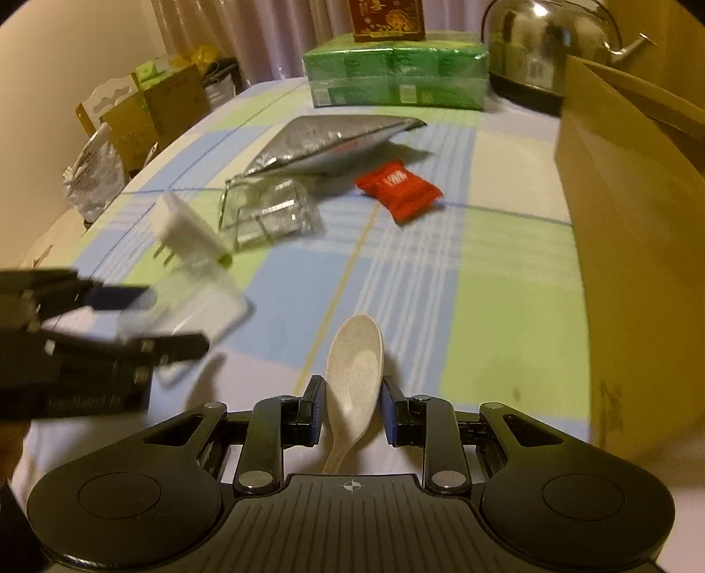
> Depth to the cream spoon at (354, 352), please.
144 millimeters
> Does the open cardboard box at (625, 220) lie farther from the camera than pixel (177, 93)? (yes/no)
No
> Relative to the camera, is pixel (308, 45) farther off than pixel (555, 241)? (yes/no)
Yes
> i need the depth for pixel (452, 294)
199 millimeters
